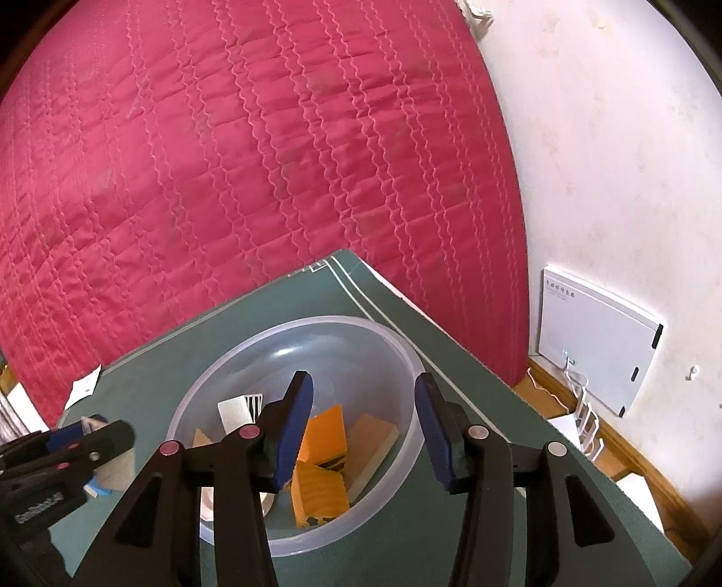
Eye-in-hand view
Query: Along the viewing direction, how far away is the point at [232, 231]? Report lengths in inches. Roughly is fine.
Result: about 18 inches
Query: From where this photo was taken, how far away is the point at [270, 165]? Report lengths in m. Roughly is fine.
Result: about 0.43 metres
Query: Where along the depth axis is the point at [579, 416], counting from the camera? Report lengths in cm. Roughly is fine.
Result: about 64 centimetres
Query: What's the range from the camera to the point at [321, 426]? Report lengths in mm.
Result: about 138 millimetres
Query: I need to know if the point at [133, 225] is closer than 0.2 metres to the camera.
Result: no
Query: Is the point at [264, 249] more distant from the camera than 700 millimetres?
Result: no
